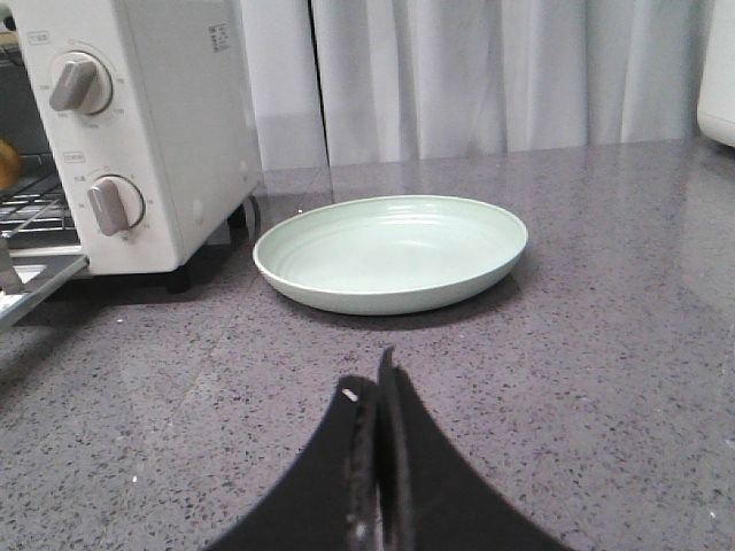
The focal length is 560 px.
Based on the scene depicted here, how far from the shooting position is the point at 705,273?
0.363m

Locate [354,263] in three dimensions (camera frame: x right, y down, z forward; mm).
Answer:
(-13, 0, 421)

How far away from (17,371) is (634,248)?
1.345 feet

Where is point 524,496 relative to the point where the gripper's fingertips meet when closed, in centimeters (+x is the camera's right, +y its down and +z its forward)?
(5.6, 5.4, 9.1)

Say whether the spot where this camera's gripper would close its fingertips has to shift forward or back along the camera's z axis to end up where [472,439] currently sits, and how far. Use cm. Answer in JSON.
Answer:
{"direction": "forward", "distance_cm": 12.2}

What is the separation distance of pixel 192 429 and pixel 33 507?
67mm

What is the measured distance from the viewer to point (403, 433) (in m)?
0.088

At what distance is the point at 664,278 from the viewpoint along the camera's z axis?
0.361 meters

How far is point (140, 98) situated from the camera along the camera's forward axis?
34.0 centimetres

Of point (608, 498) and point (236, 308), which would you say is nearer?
point (608, 498)

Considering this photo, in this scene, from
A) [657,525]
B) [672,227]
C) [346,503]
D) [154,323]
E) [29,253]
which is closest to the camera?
[346,503]

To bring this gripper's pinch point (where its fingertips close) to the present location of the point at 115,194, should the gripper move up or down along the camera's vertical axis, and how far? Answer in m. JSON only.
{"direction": "up", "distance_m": 0.075}

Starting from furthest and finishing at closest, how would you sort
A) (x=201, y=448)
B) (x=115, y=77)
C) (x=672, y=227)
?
(x=672, y=227)
(x=115, y=77)
(x=201, y=448)

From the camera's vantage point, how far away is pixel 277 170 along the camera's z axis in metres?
0.764

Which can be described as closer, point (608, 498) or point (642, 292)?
point (608, 498)

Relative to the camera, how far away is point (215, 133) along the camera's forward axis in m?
0.447

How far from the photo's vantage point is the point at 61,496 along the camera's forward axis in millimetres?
231

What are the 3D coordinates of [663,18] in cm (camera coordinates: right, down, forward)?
(33.2, -27.8, 64.5)

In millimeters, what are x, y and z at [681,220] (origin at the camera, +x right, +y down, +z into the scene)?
(248, -34, 454)

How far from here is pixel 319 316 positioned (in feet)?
1.166

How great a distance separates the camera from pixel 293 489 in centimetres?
7.4

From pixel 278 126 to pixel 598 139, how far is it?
0.410 metres

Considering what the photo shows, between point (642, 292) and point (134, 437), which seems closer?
point (134, 437)

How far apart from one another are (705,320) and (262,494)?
249 mm

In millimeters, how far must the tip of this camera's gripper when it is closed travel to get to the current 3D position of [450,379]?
169

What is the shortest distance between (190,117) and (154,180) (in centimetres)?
7.0

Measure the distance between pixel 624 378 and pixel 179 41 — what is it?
1.150 feet
